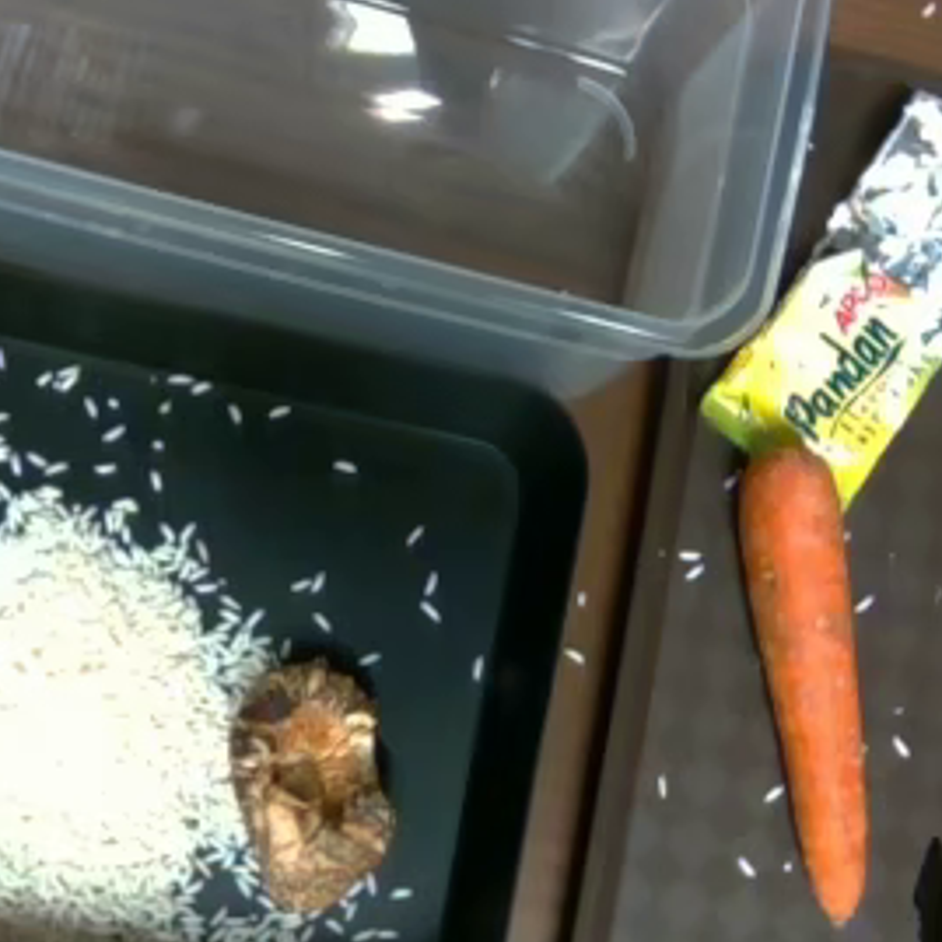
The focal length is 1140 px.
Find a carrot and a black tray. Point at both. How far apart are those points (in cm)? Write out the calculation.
Carrot: at (789, 502), depth ≈ 32.1 cm
Black tray: at (463, 446), depth ≈ 34.2 cm
Difference across the image ≈ 9.2 cm
Depth difference = 34.2 − 32.1 = 2.1 cm
Distance = √(difference across the image² + depth difference²) = √(9.2² + 2.1²) = 9.4 cm
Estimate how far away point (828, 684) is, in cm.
31.9
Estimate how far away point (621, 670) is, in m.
0.336
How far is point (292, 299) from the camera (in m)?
0.285
